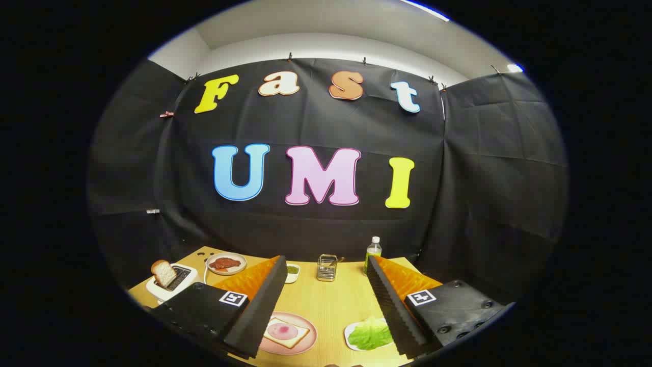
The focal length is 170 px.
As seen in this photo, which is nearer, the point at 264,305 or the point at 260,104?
the point at 264,305

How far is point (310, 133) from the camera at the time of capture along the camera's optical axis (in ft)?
2.642

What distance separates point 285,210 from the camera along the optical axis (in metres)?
0.807

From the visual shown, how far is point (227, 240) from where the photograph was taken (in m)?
0.790

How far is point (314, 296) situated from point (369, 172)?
71.1 cm

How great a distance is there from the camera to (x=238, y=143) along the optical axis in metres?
0.758

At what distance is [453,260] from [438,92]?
4.830ft

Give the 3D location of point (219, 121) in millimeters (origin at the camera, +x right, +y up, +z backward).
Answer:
(-648, 464, -737)

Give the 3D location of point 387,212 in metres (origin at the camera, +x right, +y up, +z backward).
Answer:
(0.321, -0.144, -0.890)

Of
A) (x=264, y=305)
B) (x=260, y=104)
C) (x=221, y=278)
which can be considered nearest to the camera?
(x=264, y=305)

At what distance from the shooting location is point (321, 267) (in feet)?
2.008

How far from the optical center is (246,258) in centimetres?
74.3

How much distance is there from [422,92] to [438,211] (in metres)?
1.018

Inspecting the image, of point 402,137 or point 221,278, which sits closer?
point 221,278

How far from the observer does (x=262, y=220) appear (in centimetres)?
79.6

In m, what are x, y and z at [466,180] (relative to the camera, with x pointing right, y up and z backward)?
(0.882, 0.072, -0.821)

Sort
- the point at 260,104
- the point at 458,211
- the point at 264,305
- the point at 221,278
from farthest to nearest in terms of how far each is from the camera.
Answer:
the point at 458,211 > the point at 260,104 > the point at 221,278 > the point at 264,305

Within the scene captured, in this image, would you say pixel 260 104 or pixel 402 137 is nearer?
pixel 260 104

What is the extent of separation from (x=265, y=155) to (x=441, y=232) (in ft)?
3.918

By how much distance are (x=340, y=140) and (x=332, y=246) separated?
640 millimetres

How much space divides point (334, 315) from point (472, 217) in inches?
38.12

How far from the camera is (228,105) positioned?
73.8 cm

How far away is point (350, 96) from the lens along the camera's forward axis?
83.6 centimetres
